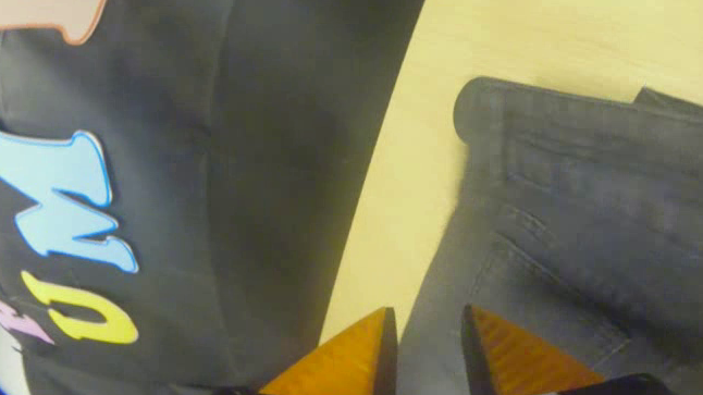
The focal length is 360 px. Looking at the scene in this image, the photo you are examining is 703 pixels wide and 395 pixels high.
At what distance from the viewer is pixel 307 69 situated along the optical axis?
0.531m

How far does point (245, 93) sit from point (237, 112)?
0.040m

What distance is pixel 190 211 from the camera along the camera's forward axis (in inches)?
25.25

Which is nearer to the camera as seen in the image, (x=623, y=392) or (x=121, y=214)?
(x=623, y=392)

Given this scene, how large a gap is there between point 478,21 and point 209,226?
613 millimetres

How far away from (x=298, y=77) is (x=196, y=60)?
170 millimetres

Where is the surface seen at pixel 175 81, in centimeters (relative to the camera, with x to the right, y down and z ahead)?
(-28.3, -20.0, 48.7)

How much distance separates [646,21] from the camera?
0.128 meters

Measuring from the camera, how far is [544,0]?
0.198 m

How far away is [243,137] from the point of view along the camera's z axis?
0.587 metres

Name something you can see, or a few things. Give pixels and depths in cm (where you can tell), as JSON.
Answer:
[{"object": "jeans", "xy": [637, 199]}, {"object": "table", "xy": [593, 13], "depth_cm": 16.2}]

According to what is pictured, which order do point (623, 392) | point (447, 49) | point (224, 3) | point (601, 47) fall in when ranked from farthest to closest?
point (224, 3) → point (447, 49) → point (601, 47) → point (623, 392)

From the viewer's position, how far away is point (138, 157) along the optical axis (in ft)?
1.783

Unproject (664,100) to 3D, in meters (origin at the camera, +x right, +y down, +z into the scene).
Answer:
(0.158, -0.057, 0.126)

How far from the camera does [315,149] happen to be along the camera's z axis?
64.2cm

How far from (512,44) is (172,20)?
1.525 feet

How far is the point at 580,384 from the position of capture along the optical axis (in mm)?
69

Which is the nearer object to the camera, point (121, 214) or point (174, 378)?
point (121, 214)
